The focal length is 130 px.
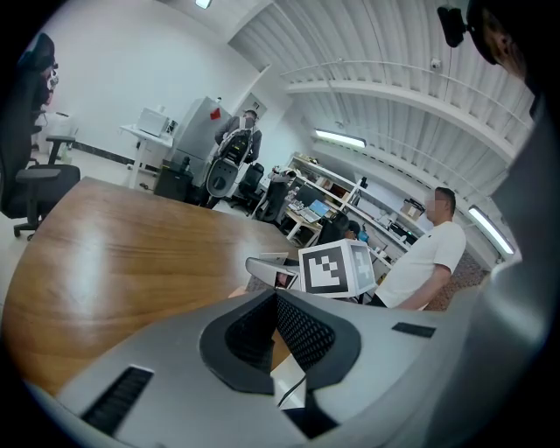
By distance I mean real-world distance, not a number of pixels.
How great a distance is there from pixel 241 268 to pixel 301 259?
280mm

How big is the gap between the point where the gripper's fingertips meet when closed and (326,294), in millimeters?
58

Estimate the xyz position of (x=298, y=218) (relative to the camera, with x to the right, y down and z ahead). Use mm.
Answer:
(307, -56, 1968)

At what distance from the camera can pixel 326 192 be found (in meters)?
2.716

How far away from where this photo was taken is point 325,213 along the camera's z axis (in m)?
2.138

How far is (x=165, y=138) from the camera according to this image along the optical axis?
1178 millimetres

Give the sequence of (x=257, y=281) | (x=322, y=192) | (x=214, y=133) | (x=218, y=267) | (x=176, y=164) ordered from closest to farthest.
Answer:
(x=257, y=281)
(x=218, y=267)
(x=176, y=164)
(x=214, y=133)
(x=322, y=192)

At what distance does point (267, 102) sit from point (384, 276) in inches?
162.51

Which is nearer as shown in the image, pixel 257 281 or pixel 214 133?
pixel 257 281

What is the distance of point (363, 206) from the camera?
3.406 m

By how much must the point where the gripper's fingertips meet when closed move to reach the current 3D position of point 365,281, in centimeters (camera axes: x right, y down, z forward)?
(9.7, 1.8, 2.5)

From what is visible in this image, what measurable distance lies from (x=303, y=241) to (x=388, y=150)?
2.744 m

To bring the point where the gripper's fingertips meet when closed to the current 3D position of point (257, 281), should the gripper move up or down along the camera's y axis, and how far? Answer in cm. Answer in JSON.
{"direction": "down", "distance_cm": 6.4}

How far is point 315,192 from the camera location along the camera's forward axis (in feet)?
8.403

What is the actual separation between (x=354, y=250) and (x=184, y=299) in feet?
0.995

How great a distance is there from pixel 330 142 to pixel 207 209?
13.505 feet

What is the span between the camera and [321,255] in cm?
15.3

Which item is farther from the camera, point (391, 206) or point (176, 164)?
point (391, 206)

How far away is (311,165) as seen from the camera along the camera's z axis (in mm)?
3244

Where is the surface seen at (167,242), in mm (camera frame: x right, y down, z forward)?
(-288, 54, 283)

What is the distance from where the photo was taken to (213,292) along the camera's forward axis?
0.852 feet

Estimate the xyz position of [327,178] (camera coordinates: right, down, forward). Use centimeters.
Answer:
(131.3, -117.4, 330.6)

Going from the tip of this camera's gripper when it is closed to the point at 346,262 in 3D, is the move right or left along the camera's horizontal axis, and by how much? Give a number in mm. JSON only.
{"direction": "right", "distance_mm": 66}

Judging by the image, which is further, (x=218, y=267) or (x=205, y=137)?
(x=205, y=137)

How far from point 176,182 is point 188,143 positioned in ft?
2.049

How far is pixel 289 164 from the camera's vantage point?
3.570 meters

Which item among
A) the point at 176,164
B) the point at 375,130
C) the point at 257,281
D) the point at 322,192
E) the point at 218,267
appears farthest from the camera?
the point at 322,192
